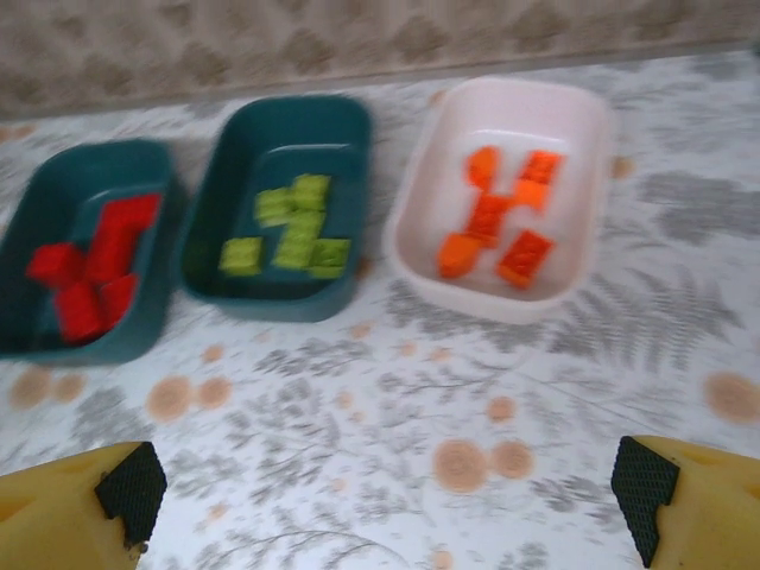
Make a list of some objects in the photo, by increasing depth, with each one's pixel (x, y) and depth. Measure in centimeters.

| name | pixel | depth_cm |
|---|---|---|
| orange toy block | [519, 266] | 40.4 |
| orange toy block | [458, 254] | 40.7 |
| orange toy block | [533, 185] | 42.5 |
| orange toy block | [486, 217] | 43.2 |
| green toy block | [329, 259] | 44.2 |
| red toy block | [116, 296] | 44.6 |
| orange toy block | [482, 166] | 44.8 |
| red toy block | [540, 166] | 44.9 |
| red toy block | [77, 306] | 44.9 |
| red toy block | [57, 265] | 45.3 |
| green toy block | [240, 257] | 45.4 |
| green toy block | [295, 248] | 45.8 |
| white plastic tray | [434, 200] | 46.9 |
| green toy block | [312, 222] | 47.0 |
| red toy block | [112, 251] | 47.4 |
| green toy block | [309, 191] | 47.9 |
| green toy block | [272, 207] | 48.0 |
| red toy block | [138, 213] | 49.6 |
| dark green plastic tray | [63, 200] | 51.1 |
| dark green plastic tray | [266, 143] | 52.9 |

